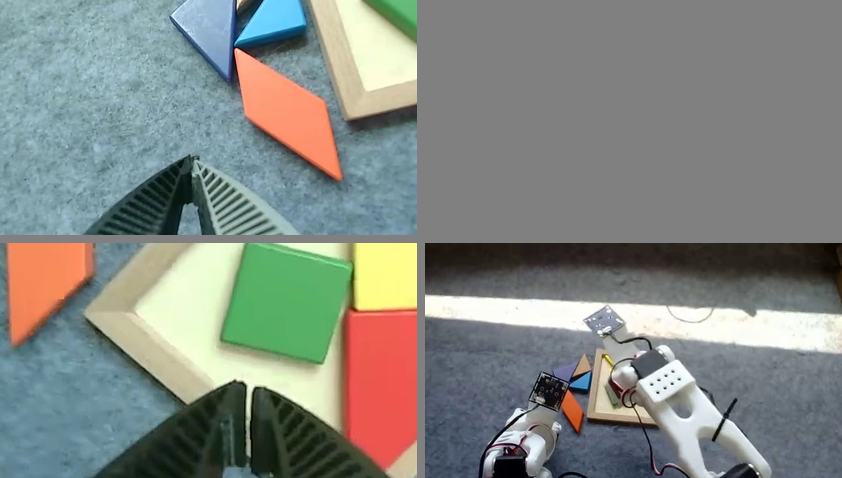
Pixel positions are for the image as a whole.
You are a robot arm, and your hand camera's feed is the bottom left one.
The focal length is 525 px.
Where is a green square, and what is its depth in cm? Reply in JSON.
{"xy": [287, 301], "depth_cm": 17.0}
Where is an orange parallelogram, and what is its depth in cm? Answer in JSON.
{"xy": [49, 247], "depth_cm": 16.7}
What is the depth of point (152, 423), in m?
0.186
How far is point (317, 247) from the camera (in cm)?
17.5
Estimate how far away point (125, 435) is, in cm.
18.7
